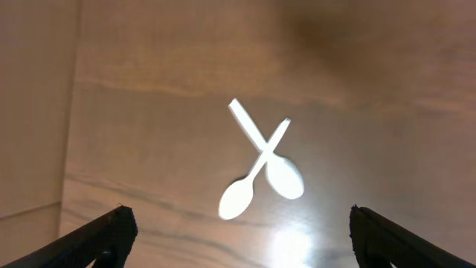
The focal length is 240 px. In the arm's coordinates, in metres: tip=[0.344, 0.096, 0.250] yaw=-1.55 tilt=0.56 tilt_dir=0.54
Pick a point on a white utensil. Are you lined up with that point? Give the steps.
White utensil: pixel (236, 196)
Where the gripper would land: (293, 164)
Gap right in the picture ≈ -0.081 m
Gap up in the picture ≈ -0.051 m
Picture right, in the arm's axes = (cos(yaw), sin(yaw)) = (cos(-1.55), sin(-1.55)) = (0.021, -1.000)
Picture up, in the arm's axes = (-sin(yaw), cos(yaw)) = (1.000, 0.021)
Move = gap right × picture right + gap up × picture up = -0.081 × (0.021, -1.000) + (-0.051) × (1.000, 0.021) = (-0.053, 0.080) m
New position = tip + move = (0.344, 0.096) + (-0.053, 0.080) = (0.291, 0.176) m
Length of the move = √((-0.053)² + 0.080²) = 0.096 m
Lined up (within 0.02 m)? 0.096 ≥ 0.02, so no
